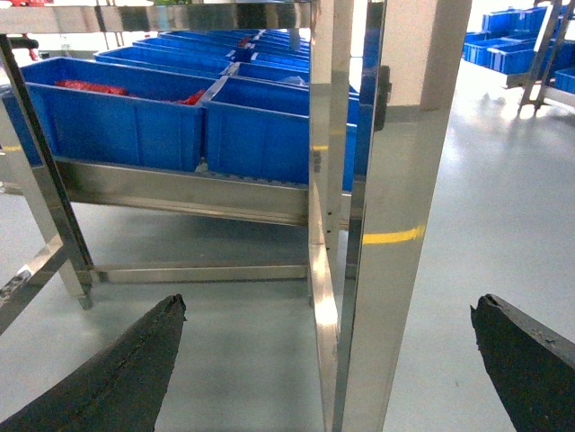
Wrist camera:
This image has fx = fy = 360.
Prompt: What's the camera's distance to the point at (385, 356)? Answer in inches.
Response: The point at (385, 356) sits about 10.1 inches away.

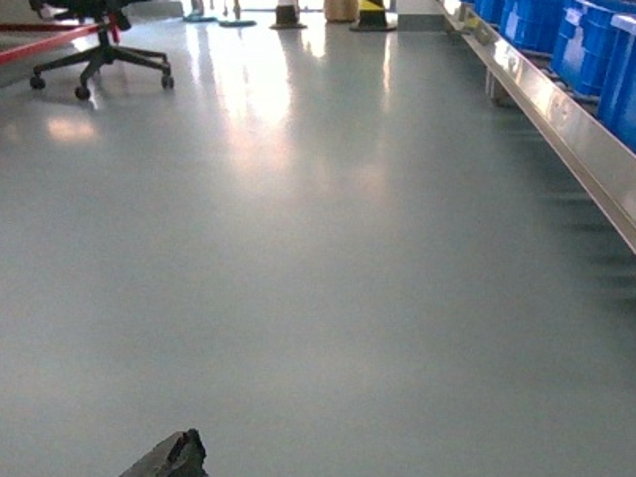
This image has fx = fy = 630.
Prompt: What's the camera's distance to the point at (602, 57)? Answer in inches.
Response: The point at (602, 57) sits about 45.8 inches away.

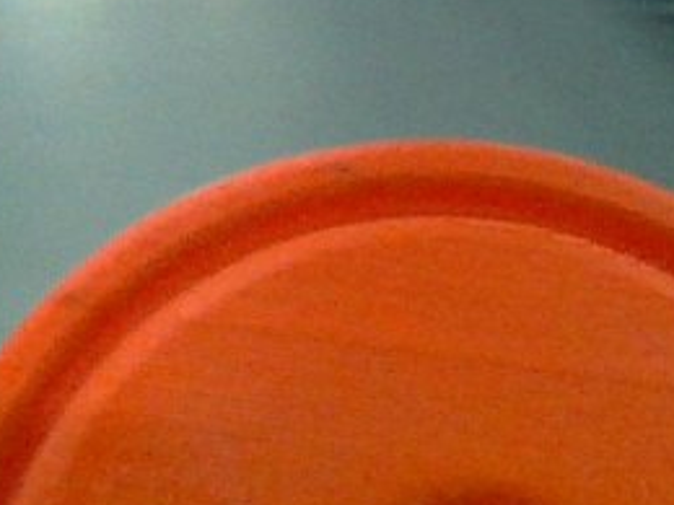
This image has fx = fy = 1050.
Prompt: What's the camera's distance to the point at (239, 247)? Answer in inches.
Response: The point at (239, 247) sits about 3.1 inches away.

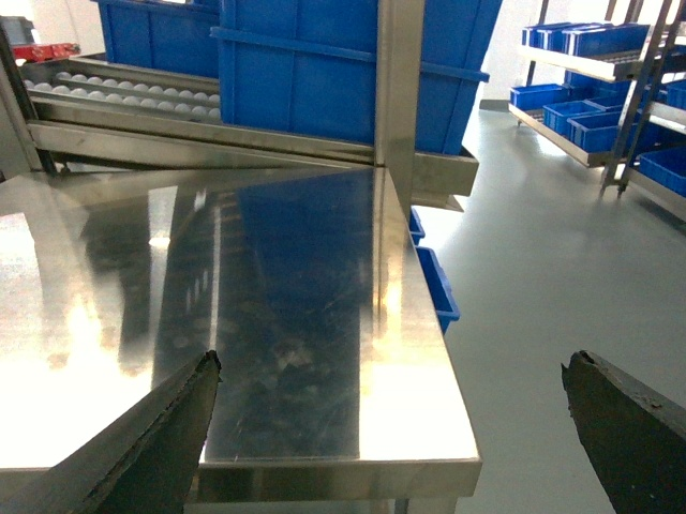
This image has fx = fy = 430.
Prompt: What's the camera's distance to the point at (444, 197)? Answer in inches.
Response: The point at (444, 197) sits about 33.4 inches away.

